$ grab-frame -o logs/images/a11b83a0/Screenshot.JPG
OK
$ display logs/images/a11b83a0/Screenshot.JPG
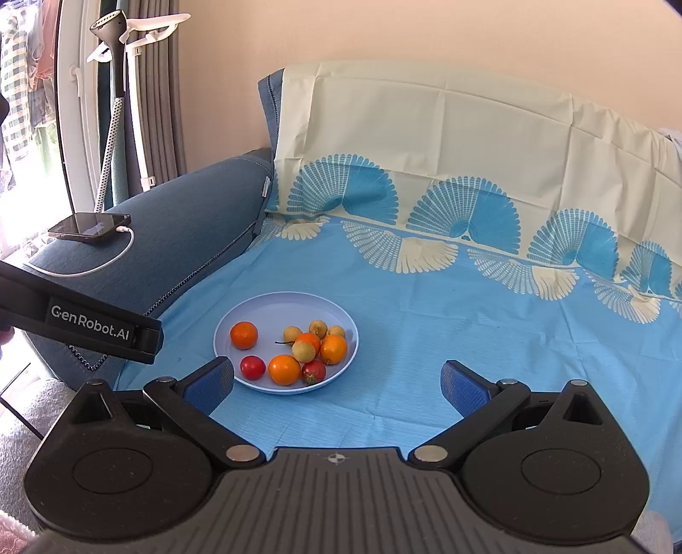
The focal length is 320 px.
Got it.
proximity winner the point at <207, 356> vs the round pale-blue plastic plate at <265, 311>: the point at <207, 356>
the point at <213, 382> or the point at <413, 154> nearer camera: the point at <213, 382>
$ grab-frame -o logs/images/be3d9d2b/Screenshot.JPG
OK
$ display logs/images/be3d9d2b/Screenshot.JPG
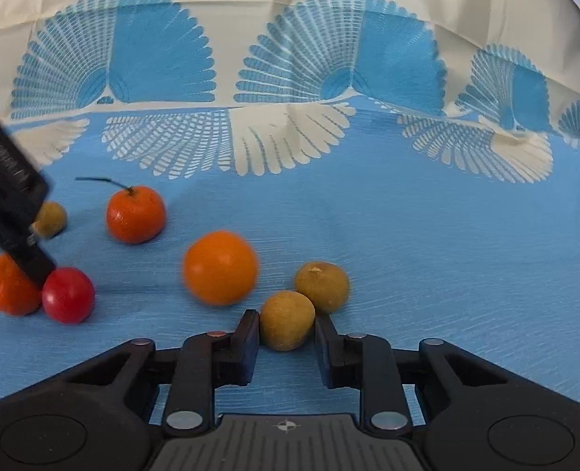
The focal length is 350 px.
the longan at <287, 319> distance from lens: 13.0 cm
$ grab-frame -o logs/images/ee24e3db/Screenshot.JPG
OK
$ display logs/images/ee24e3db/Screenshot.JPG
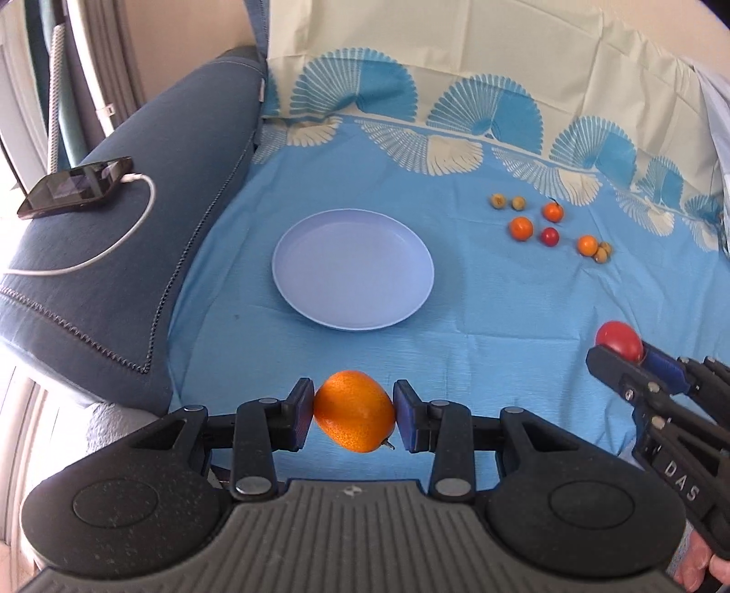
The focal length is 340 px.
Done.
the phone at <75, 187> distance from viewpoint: 25.1 cm
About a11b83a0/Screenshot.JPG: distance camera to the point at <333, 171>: 69.5 cm
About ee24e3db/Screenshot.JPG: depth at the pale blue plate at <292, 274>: 40.0 cm
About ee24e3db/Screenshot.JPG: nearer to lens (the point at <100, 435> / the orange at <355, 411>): the orange at <355, 411>
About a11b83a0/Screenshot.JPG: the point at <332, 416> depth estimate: 33.4 cm
